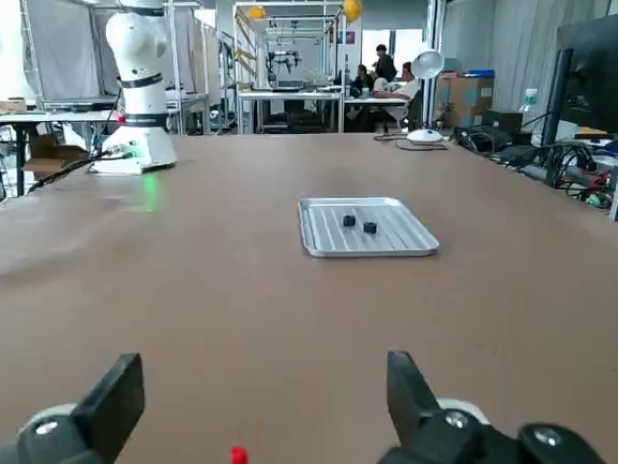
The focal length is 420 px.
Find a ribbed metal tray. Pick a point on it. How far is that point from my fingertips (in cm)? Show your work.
Where the fingertips would meet: pixel (268, 354), depth ≈ 15.6 cm
Ribbed metal tray: pixel (401, 236), depth ≈ 65.4 cm
Ahead = object depth - fingertip depth = 65.4 - 15.6 = 49.8 cm
Right of the fingertips ≈ 18.1 cm
Down from the fingertips ≈ -1.1 cm
Distance = sqrt(ahead^2 + right^2 + down^2) = sqrt(49.8^2 + 18.1^2 + (-1.1)^2) = 53.0 cm
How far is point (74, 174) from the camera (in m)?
1.118
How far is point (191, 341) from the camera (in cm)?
40.9
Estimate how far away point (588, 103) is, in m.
1.277
